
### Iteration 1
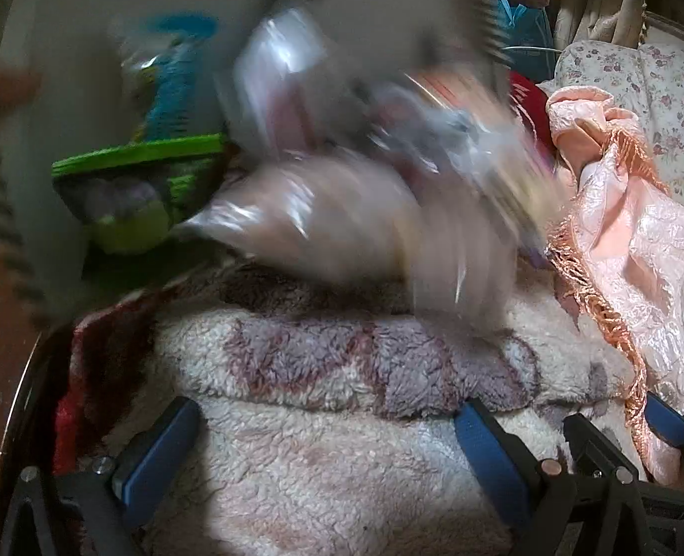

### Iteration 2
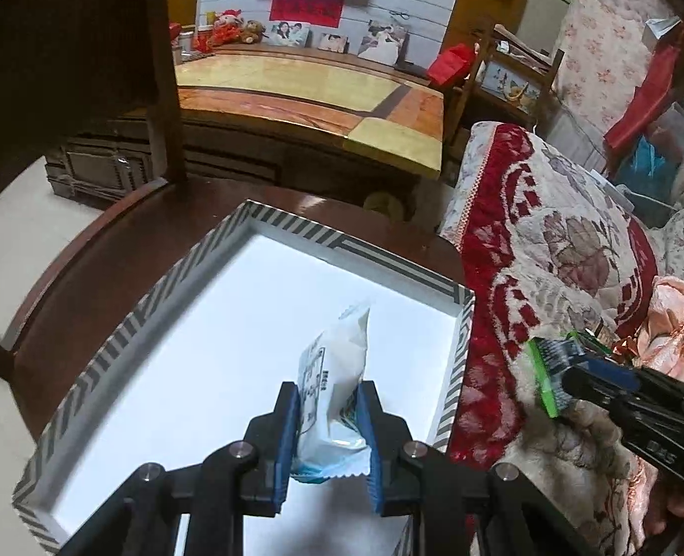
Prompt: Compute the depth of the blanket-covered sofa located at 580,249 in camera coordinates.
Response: 16.0 inches

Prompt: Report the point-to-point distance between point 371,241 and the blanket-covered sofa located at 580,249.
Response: 15.2 inches

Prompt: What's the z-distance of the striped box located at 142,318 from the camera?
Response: 7.2 inches

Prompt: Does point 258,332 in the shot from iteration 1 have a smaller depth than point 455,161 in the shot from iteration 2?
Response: yep

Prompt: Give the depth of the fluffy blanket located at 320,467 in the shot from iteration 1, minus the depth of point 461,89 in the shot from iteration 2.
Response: -42.0 inches

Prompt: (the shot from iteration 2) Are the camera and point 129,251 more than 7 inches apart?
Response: yep

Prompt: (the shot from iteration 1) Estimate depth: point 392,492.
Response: 3.2 inches

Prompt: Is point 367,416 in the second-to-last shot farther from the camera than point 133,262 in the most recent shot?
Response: nope

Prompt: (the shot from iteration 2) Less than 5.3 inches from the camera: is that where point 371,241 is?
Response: nope

